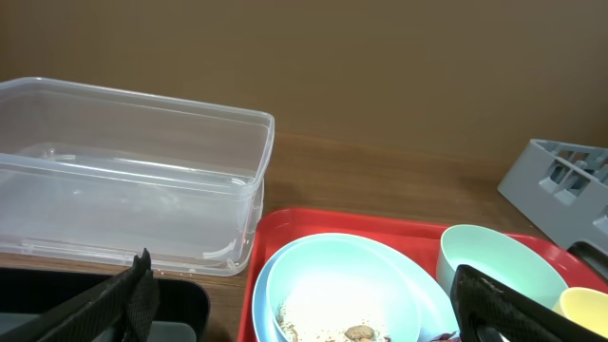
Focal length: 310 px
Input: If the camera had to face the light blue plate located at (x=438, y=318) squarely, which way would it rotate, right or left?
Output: right
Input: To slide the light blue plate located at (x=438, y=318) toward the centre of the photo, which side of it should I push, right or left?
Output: right
